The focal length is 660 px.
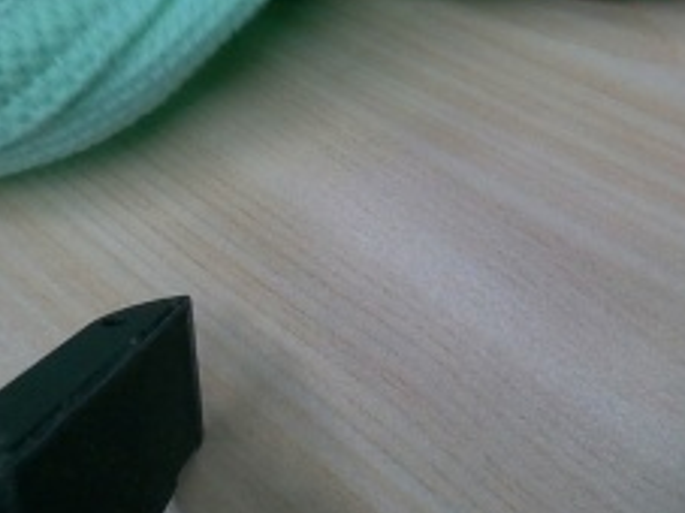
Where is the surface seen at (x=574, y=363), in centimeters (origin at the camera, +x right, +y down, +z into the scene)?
(3.6, 1.7, 9.8)

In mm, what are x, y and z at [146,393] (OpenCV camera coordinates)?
(-20, 14, 70)

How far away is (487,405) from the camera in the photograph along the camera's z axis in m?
0.10

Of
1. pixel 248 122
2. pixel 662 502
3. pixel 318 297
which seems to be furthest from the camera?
pixel 248 122

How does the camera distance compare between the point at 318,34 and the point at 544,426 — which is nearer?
the point at 544,426

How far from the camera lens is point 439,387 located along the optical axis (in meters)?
0.10

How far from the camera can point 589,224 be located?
11.0 cm

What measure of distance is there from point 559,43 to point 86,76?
0.09 metres

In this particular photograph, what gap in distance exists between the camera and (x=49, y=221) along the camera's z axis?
0.12 m

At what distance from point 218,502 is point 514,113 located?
0.09m

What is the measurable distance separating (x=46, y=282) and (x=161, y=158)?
0.097 ft

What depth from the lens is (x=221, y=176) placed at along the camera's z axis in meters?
0.12

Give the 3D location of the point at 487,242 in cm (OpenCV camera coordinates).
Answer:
(2.5, -0.2, 11.1)

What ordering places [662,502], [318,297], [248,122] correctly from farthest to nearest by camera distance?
[248,122]
[318,297]
[662,502]

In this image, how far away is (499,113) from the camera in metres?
0.12

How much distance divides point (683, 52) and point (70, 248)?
12.3 centimetres

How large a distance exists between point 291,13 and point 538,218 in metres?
0.07

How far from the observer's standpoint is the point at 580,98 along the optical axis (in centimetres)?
12.3

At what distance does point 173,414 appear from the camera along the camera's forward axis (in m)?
0.08

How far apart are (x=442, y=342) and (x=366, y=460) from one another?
0.02m

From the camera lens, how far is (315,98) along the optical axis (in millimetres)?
131

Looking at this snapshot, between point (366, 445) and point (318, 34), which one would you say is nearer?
point (366, 445)

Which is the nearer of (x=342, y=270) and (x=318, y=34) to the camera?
(x=342, y=270)
